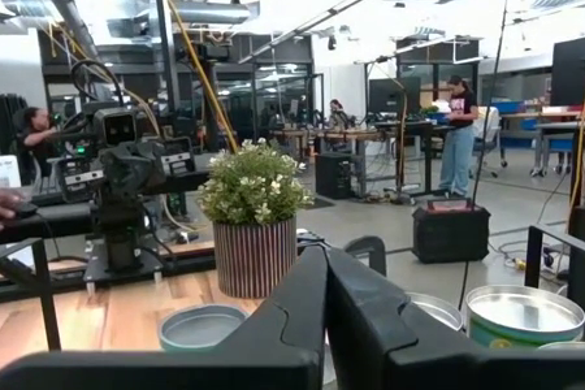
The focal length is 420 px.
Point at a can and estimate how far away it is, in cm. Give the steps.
Location: (520, 316)
Endpoints: (467, 317), (584, 313)
Apparent size = √((584 − 467)² + (317 − 313)²) = 117 px
Physical size ≈ 7.5 cm
Depth = focal length × physical size ÷ apparent size = 420 × 7.5 ÷ 117 = 26.9 cm
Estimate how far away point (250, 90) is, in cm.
522.7
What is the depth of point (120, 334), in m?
0.549
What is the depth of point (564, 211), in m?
3.858
